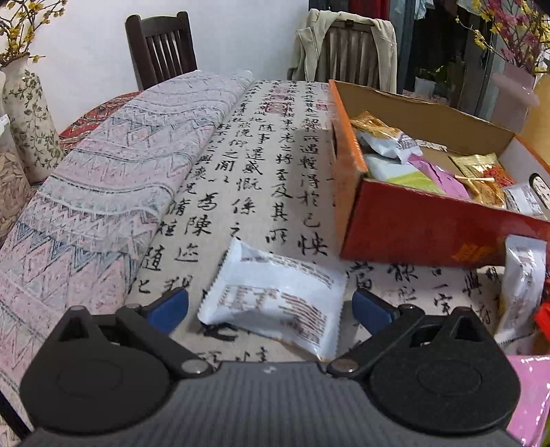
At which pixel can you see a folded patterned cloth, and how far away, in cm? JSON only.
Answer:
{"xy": [103, 172], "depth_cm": 24.1}

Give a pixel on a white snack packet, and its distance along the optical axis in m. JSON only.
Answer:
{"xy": [275, 297], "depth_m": 0.135}

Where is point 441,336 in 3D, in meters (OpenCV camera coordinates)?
(0.057, 0.037, 0.067)

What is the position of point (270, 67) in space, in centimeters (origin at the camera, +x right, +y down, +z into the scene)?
(-0.8, -108.1, 149.6)

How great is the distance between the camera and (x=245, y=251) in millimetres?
166

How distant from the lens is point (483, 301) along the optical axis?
14.5 centimetres

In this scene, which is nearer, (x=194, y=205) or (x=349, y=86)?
(x=194, y=205)

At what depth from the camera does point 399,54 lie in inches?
57.64

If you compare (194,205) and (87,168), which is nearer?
(194,205)

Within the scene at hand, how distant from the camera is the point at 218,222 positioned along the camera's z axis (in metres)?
0.203

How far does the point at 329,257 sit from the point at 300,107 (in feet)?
1.006

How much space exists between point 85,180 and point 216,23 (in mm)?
1422

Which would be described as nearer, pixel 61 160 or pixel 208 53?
pixel 61 160

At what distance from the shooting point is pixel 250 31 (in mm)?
1282

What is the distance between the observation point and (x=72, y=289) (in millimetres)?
146

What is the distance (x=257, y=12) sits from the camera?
1200mm

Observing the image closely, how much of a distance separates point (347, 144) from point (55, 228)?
266 millimetres

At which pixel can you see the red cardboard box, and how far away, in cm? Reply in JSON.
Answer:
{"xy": [413, 227], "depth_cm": 14.0}

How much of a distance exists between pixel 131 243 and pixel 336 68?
1.302 meters

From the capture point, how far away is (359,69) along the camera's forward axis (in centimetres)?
106.7
